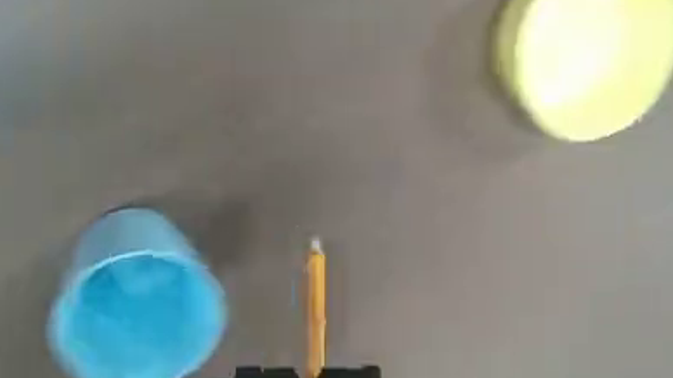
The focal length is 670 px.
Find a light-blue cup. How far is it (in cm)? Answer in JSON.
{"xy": [141, 307], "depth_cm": 38.6}
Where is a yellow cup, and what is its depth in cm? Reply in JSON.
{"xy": [592, 28], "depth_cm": 44.9}
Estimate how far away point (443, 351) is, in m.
0.50
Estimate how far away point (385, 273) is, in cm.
45.9
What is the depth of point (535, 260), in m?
0.51
